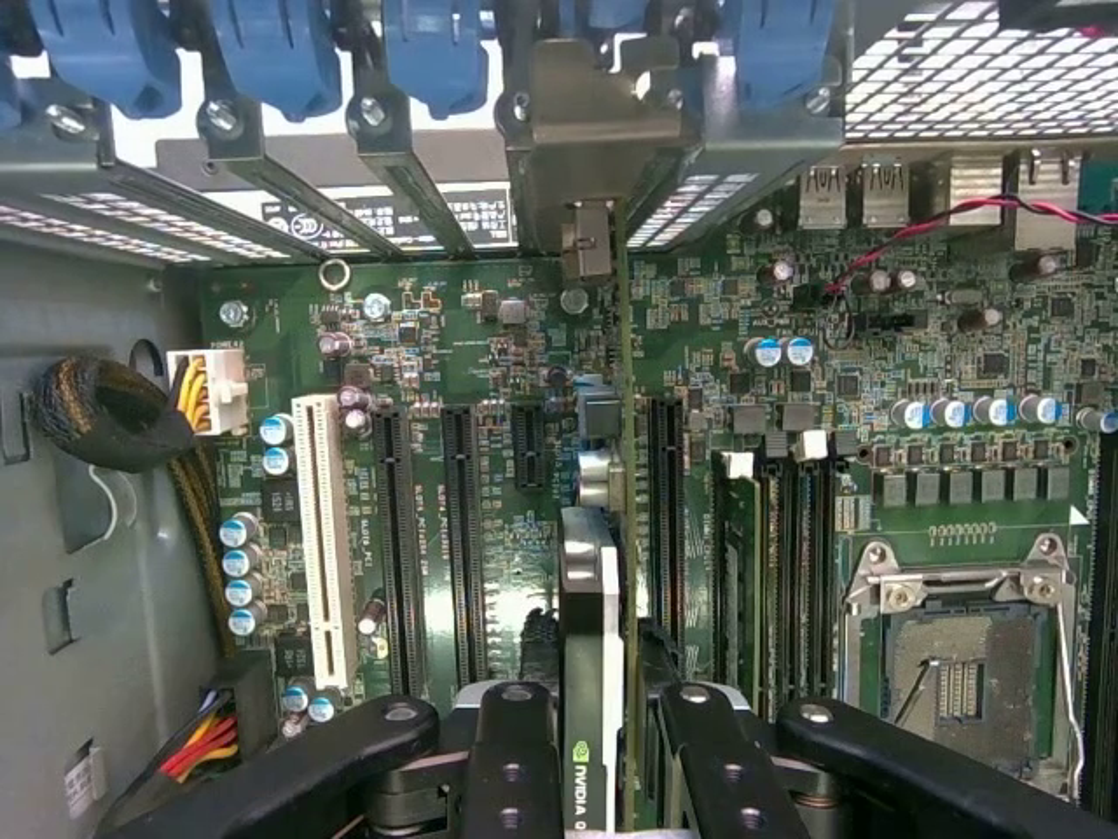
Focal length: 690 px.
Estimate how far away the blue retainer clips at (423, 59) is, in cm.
8.3
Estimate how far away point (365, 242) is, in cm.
17.7
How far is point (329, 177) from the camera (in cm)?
11.1
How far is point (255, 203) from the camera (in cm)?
12.8
